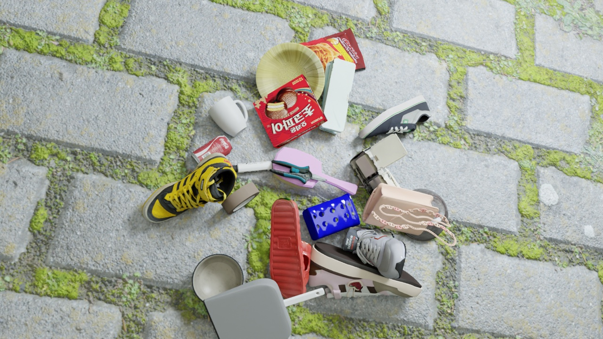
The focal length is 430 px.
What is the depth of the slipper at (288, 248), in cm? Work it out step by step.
Edge pixels: (291, 200), (287, 298)
True size across the line of sight: about 23.7 cm
Apparent size = sqrt((291 - 287)^2 + (298 - 200)^2) = 98 px
Depth = focal length * true size / apparent size = 430 * 23.7 / 98 = 104.0 cm
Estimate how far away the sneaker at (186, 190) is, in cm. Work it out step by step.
Edge pixels: (147, 220), (232, 165)
True size across the line of sight: about 23.4 cm
Apparent size = sqrt((232 - 147)^2 + (220 - 165)^2) = 101 px
Depth = focal length * true size / apparent size = 430 * 23.4 / 101 = 99.6 cm
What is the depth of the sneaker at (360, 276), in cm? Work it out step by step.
Edge pixels: (310, 253), (420, 292)
True size across the line of sight: about 28.6 cm
Apparent size = sqrt((420 - 310)^2 + (292 - 253)^2) = 117 px
Depth = focal length * true size / apparent size = 430 * 28.6 / 117 = 105.1 cm
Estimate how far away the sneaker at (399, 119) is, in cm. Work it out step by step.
Edge pixels: (359, 137), (428, 107)
True size across the line of sight: about 20.9 cm
Apparent size = sqrt((428 - 359)^2 + (137 - 107)^2) = 75 px
Depth = focal length * true size / apparent size = 430 * 20.9 / 75 = 119.8 cm
